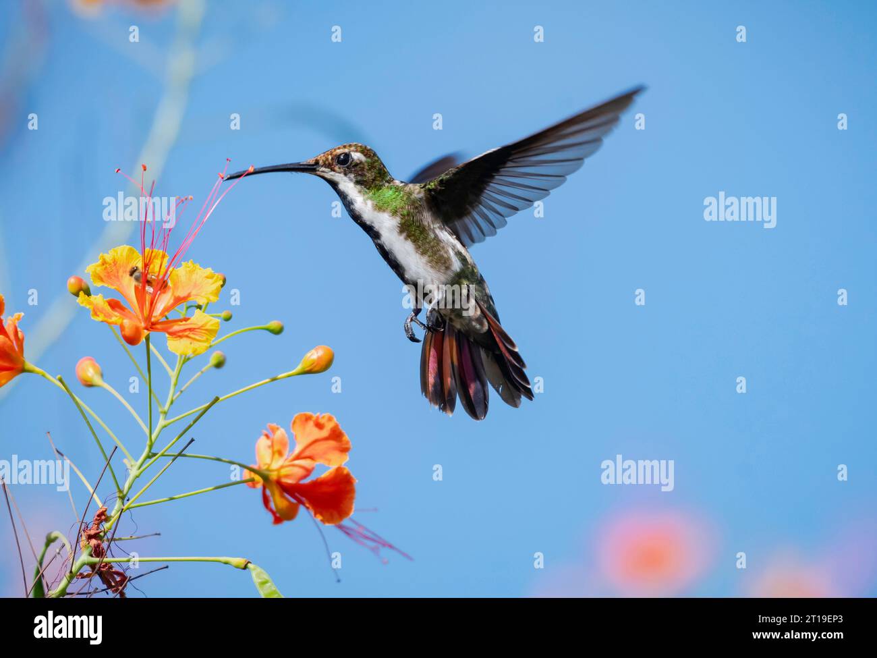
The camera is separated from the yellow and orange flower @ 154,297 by 11 in.
